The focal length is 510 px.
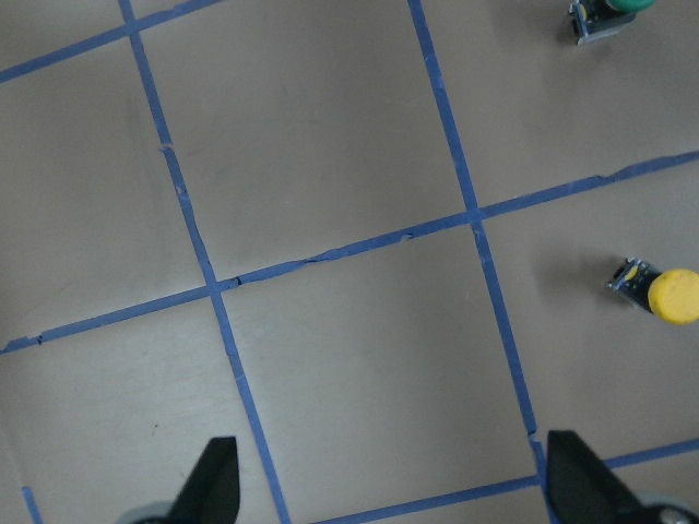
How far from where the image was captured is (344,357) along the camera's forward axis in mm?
451

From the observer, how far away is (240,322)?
458 mm

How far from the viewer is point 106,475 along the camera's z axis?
1.602ft

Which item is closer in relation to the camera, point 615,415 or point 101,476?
point 615,415

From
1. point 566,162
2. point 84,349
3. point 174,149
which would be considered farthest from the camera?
point 84,349

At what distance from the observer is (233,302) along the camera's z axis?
0.46 metres

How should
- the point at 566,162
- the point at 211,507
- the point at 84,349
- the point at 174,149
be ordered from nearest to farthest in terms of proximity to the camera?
the point at 211,507 < the point at 566,162 < the point at 174,149 < the point at 84,349

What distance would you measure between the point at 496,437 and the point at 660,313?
6.89 inches

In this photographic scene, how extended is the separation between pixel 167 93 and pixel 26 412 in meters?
0.33

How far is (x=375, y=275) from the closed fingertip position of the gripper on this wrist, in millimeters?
285

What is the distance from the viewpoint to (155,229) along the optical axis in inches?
17.99

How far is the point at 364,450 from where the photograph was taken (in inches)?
18.07

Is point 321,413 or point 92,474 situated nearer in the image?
point 321,413

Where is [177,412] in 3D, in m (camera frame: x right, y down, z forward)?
(-0.162, 0.140, 0.474)

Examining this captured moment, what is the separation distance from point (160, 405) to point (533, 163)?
397mm

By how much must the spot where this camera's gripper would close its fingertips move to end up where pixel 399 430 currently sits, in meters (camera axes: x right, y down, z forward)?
(0.031, 0.093, 0.293)

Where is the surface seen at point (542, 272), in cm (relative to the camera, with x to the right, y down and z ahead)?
(16.0, 0.9, 42.6)

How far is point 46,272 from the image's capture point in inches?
18.59

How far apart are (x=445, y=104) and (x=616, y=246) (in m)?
0.18

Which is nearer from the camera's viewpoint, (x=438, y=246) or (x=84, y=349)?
(x=438, y=246)

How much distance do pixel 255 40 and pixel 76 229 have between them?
234 millimetres

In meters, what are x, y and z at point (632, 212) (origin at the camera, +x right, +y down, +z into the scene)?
(0.229, -0.041, 0.414)

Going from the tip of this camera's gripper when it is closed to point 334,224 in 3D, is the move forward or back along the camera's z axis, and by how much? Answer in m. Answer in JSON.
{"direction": "forward", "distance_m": 0.280}

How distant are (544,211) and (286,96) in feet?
0.78

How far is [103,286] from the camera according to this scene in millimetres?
468

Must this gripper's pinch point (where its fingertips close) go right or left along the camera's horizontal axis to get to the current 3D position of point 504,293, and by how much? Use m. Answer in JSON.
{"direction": "right", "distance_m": 0.117}

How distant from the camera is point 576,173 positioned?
415 millimetres
